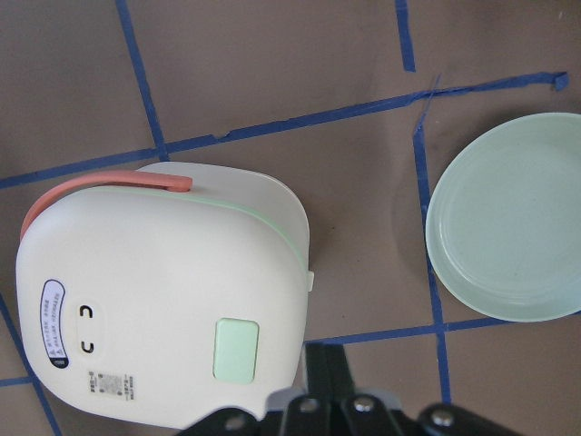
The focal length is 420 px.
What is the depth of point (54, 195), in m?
0.28
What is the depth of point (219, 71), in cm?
38.6
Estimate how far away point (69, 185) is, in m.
0.28
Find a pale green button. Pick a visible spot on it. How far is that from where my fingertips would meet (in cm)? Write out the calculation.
Where the fingertips would meet: pixel (324, 373), depth ≈ 16.0 cm
Pale green button: pixel (237, 335), depth ≈ 25.5 cm
Forward = object depth − fingertip depth = 25.5 − 16.0 = 9.5 cm
Right of the fingertips ≈ -4.6 cm
Down from the fingertips ≈ 1.3 cm
Distance = √(forward² + right² + down²) = √(9.5² + (-4.6)² + 1.3²) = 10.6 cm
